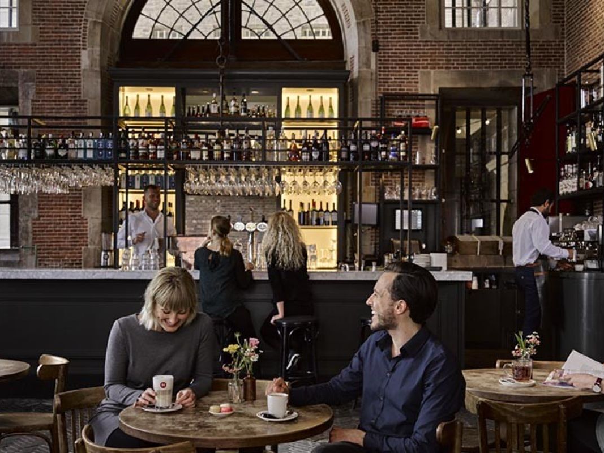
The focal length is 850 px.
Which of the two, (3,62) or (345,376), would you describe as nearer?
(345,376)

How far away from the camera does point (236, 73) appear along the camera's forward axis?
36.0 ft

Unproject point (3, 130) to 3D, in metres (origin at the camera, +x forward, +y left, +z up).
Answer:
(8.97, 3.16, 1.01)

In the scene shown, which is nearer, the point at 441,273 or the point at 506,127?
the point at 441,273

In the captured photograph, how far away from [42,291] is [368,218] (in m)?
4.64

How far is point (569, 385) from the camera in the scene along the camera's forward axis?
13.5ft

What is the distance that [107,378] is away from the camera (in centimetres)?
388

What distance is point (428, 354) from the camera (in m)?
3.21

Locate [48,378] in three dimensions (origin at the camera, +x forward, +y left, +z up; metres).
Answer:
(4.46, 1.33, -0.80)

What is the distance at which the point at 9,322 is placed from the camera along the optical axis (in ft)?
24.8

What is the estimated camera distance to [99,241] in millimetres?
11258

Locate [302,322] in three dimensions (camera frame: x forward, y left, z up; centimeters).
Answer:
(709, 0, -80)

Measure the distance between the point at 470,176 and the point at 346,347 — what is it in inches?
244

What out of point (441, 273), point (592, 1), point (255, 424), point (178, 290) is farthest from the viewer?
point (592, 1)

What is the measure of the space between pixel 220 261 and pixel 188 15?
570 cm

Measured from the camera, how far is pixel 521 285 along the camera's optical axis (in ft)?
29.2

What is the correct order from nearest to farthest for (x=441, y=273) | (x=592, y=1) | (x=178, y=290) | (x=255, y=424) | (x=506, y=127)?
(x=255, y=424), (x=178, y=290), (x=441, y=273), (x=592, y=1), (x=506, y=127)

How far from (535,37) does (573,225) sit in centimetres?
314

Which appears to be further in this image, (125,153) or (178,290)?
(125,153)

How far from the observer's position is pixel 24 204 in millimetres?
11281

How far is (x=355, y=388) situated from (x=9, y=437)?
3.54 m

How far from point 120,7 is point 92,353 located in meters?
5.79

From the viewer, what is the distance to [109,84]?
1156 centimetres
